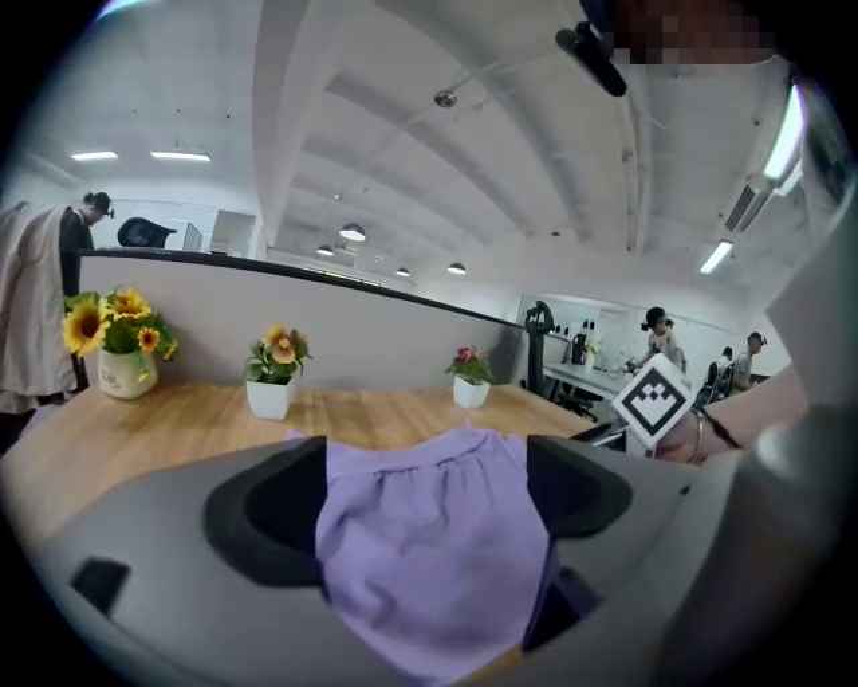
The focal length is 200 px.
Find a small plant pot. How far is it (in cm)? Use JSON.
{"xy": [465, 395], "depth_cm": 48.0}
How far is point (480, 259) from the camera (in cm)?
581.7
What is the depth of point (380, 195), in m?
3.838
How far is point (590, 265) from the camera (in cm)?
382.5
